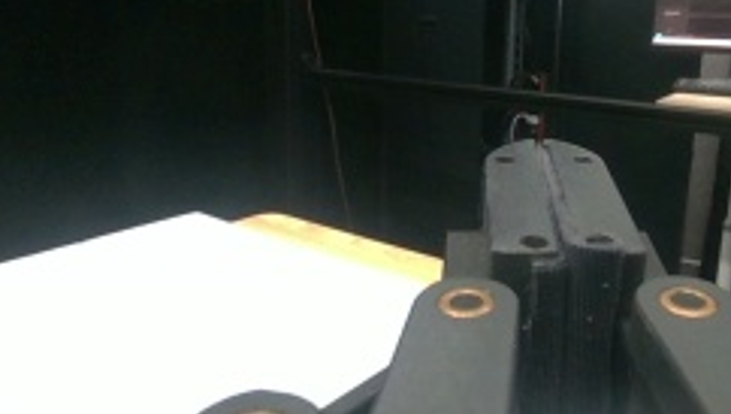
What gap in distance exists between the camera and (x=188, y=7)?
4.284 feet

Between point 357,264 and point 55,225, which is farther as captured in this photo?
point 55,225

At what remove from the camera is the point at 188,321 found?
51.3 cm

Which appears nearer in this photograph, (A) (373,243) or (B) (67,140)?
(A) (373,243)

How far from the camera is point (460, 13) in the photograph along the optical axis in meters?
1.753

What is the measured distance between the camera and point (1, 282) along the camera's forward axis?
0.579 meters

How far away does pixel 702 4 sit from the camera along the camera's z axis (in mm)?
1564

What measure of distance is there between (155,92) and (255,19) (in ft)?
0.890

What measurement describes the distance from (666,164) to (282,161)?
1259 mm

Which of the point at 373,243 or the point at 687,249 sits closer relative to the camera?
the point at 373,243

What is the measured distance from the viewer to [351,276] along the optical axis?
59.9cm

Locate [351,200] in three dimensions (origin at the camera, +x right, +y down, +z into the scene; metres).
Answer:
(-0.029, -0.018, 1.720)

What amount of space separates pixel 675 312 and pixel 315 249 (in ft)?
2.047

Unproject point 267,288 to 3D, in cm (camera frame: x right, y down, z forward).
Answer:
(-7.9, 6.6, 57.2)

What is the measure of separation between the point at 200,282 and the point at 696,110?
2.856ft

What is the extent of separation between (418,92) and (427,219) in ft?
2.062

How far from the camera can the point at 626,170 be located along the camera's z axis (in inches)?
83.63

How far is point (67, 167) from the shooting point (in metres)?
1.212

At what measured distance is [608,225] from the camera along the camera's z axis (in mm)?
79

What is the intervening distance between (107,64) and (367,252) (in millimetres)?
759

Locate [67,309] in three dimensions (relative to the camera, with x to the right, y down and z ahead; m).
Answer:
(-0.216, 0.074, 0.530)

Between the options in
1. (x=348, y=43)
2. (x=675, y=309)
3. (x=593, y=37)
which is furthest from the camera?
(x=593, y=37)

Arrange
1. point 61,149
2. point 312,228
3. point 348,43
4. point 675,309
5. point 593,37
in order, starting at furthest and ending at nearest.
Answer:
1. point 593,37
2. point 348,43
3. point 61,149
4. point 312,228
5. point 675,309
